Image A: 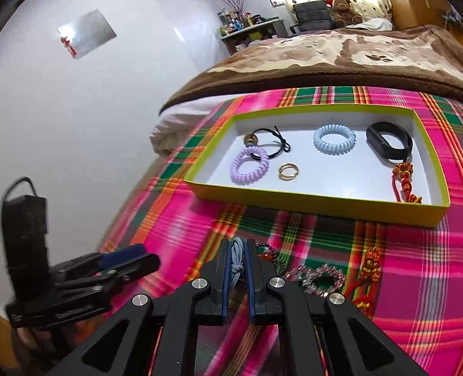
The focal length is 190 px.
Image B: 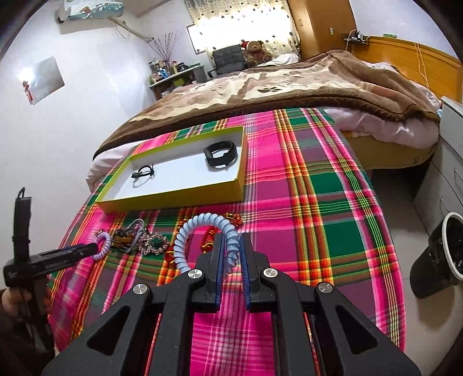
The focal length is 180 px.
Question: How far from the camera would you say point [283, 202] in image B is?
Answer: 19.6cm.

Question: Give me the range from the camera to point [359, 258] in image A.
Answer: 12.0cm.

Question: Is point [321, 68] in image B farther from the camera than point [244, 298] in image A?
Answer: Yes.

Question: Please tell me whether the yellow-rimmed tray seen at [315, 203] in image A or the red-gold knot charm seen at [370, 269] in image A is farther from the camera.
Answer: The yellow-rimmed tray.

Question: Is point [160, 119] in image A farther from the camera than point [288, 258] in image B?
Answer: Yes.

